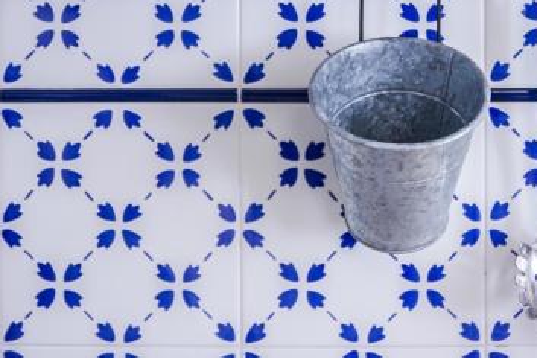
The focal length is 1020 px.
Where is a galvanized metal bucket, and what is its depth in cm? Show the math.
Position in the image: (397, 134)
Edge pixels: (396, 252), (399, 38)
Size in pixels = sqrt((399 - 396)^2 + (252 - 38)^2) = 214 px
Physical size: about 16.1 cm
Distance = focal length * physical size / size in pixels = 1020 * 16.1 / 214 = 76.7 cm
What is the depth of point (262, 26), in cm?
84.1
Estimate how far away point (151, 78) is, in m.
0.841
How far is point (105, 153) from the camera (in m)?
0.841
